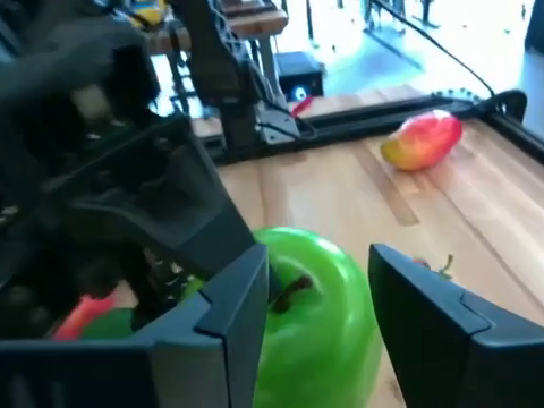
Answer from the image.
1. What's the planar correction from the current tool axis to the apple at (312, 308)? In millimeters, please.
left 4 mm; down 25 mm
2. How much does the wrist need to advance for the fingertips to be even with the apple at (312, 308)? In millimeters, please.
12 mm
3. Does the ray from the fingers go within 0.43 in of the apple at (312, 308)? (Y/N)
N
